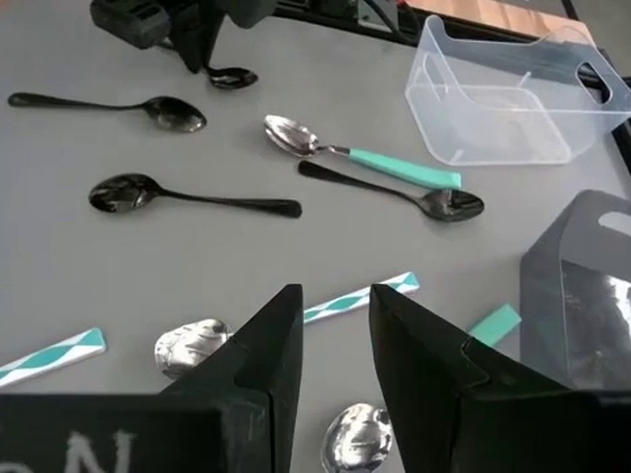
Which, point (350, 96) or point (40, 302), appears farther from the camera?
point (350, 96)

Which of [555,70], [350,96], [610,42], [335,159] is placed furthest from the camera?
[610,42]

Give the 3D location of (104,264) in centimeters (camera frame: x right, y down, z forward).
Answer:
(-15.4, 2.1, 30.8)

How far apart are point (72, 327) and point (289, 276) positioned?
0.155 metres

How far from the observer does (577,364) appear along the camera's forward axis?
34.1 centimetres

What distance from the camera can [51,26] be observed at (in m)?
0.429

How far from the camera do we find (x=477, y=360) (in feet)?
0.228

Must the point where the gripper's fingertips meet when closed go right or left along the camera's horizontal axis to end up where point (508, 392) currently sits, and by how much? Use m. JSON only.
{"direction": "right", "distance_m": 0.019}

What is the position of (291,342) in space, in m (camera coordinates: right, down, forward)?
(-0.004, 0.019, 0.075)

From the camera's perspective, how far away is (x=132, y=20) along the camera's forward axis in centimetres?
31.2

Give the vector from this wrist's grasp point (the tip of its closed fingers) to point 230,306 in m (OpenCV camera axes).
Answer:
(-0.070, 0.034, 0.202)

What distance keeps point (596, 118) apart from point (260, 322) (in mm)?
437

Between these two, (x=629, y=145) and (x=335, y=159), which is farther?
(x=629, y=145)

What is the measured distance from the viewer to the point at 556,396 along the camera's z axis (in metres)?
0.046

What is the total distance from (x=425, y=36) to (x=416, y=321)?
40.9 cm

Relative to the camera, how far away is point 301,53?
48.4cm

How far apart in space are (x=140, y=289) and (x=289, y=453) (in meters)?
0.255

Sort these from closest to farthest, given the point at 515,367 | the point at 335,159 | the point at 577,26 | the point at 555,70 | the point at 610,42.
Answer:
the point at 515,367
the point at 335,159
the point at 555,70
the point at 577,26
the point at 610,42

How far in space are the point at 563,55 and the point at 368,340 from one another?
1.358 feet

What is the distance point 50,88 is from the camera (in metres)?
0.386

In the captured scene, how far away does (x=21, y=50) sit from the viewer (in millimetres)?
404

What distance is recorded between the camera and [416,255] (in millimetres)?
368

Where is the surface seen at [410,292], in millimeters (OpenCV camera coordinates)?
(76, 45, 347)

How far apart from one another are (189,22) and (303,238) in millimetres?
210

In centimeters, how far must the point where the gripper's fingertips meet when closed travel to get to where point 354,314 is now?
22.3

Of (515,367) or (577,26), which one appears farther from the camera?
(577,26)

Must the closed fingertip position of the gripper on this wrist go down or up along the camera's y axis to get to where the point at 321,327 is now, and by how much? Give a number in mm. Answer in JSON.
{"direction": "down", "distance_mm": 50}
